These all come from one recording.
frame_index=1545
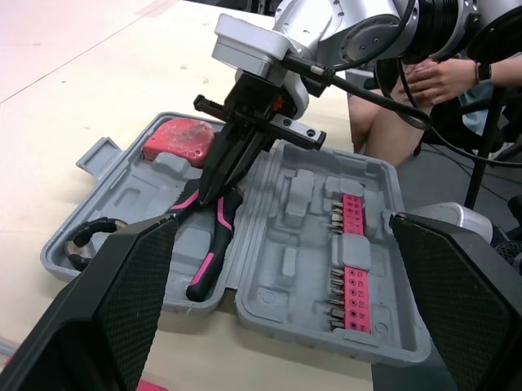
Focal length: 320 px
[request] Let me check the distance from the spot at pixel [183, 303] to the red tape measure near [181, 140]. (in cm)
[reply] 16.2 cm
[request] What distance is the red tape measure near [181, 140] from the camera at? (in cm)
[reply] 30.0 cm
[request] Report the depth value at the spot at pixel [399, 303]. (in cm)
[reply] 21.3 cm
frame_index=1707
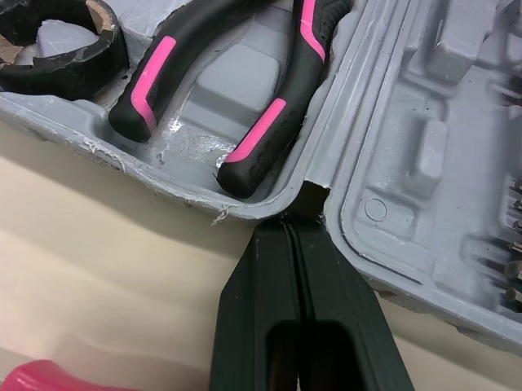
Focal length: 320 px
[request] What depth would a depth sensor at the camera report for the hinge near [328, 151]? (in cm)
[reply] 9.6 cm
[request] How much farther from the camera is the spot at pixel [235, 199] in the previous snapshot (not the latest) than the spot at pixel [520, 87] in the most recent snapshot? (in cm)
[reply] 12.0 cm
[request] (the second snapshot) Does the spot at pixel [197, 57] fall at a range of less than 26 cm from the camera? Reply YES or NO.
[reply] YES
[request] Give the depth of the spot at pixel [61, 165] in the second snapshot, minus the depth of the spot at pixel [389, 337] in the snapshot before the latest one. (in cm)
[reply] -9.1 cm
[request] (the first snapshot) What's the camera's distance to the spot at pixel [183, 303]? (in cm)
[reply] 18.9 cm
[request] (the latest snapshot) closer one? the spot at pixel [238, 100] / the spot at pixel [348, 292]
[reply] the spot at pixel [348, 292]
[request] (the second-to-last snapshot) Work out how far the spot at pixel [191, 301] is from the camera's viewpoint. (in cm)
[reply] 19.2 cm
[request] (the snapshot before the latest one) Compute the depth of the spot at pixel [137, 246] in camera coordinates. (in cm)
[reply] 7.2 cm
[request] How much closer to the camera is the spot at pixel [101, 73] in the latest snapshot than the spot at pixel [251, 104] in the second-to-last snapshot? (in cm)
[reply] 13.0 cm
